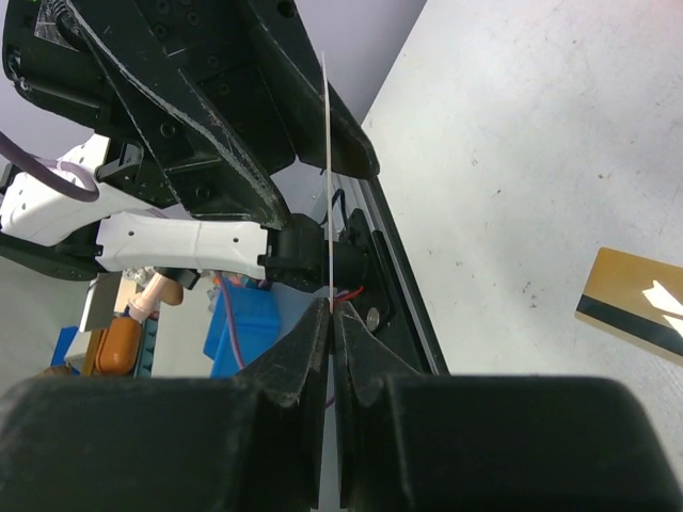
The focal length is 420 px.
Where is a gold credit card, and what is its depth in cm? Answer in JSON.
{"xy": [632, 299], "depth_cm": 26.7}
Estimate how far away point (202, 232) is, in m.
0.495
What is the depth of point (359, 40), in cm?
65.0
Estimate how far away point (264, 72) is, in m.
0.186
